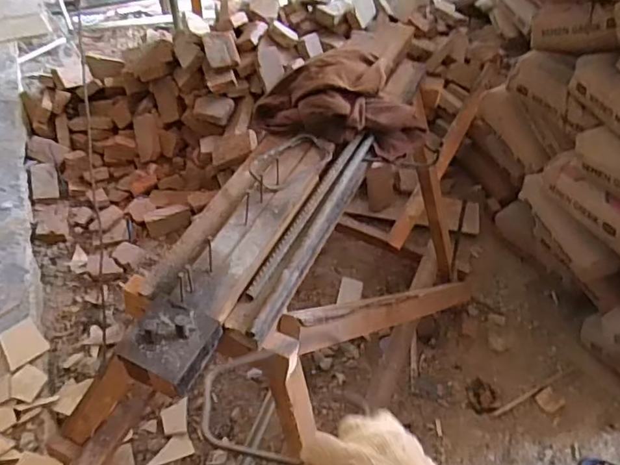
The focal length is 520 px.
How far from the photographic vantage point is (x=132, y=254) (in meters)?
1.772

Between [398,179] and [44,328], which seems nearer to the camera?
[44,328]

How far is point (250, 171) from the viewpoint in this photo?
0.891 meters

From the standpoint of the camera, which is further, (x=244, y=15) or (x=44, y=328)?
(x=244, y=15)

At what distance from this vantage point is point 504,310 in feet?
5.864

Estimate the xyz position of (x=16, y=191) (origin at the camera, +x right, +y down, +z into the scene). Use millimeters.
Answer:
(-1084, -152, 1917)

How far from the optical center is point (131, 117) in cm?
212.2

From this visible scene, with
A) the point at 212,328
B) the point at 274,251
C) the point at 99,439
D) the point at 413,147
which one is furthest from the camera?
the point at 99,439

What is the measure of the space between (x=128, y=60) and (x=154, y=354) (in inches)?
63.79

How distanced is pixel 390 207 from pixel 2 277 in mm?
1326

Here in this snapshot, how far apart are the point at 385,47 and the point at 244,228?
621 millimetres

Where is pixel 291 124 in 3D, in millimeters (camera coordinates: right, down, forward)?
(-35, -202, 970)

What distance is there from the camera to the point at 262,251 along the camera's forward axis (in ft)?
2.582

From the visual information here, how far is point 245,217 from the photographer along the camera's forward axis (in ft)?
2.676

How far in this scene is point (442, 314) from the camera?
171.9 centimetres

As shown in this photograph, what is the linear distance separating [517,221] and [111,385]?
4.586ft

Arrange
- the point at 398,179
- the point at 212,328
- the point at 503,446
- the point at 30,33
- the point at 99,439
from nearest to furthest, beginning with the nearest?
1. the point at 212,328
2. the point at 99,439
3. the point at 503,446
4. the point at 398,179
5. the point at 30,33

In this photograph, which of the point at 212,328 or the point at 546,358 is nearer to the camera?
the point at 212,328

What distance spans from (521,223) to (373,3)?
3.331 feet

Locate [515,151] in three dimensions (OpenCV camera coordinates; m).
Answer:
(0.679, -0.267, 1.713)

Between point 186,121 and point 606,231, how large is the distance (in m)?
1.453

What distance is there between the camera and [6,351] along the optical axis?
1.472 m

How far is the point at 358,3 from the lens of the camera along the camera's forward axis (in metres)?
2.036
